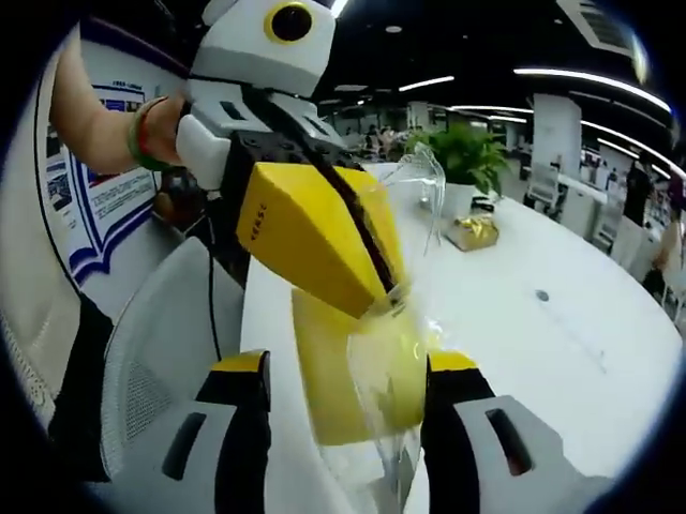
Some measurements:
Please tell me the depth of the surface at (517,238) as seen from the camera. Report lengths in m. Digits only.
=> 0.578
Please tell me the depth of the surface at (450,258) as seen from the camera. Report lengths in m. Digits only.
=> 0.513
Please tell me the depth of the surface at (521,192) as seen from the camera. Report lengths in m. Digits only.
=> 3.127
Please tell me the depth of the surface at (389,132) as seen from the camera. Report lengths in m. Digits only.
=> 4.641
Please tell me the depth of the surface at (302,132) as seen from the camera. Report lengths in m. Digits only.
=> 0.085
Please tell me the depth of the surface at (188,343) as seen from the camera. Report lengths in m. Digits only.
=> 0.270
